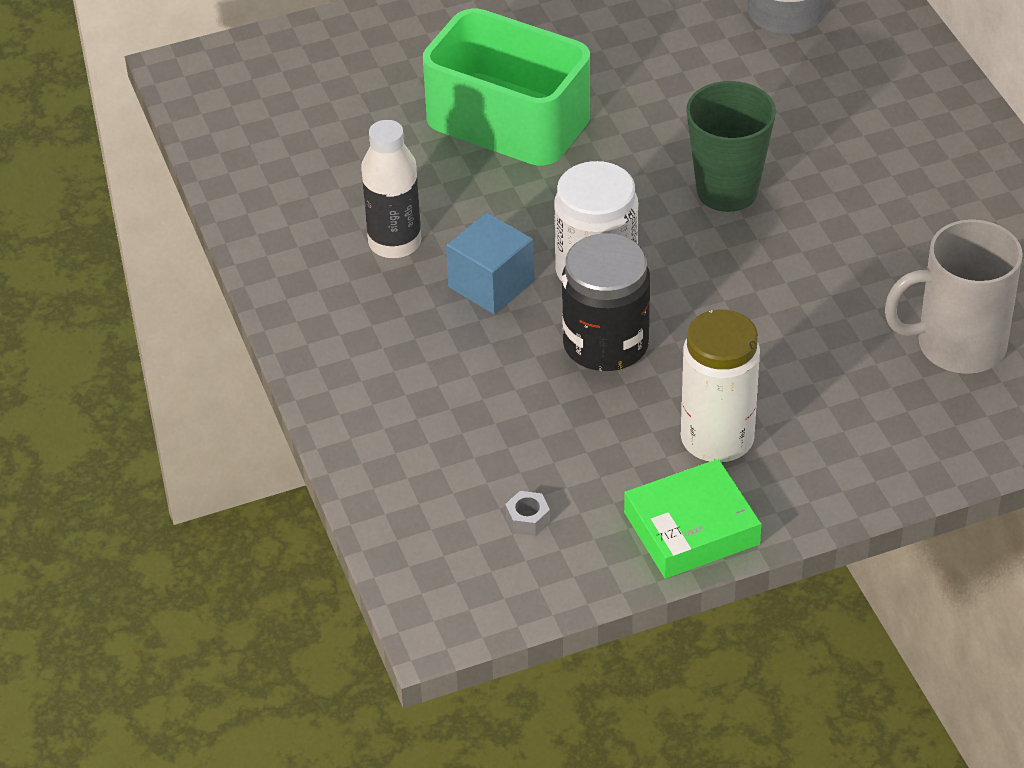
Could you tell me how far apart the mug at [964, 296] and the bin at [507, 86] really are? approx. 1.8 ft
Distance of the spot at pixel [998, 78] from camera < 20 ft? yes
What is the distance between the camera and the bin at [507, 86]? approx. 8.3 ft
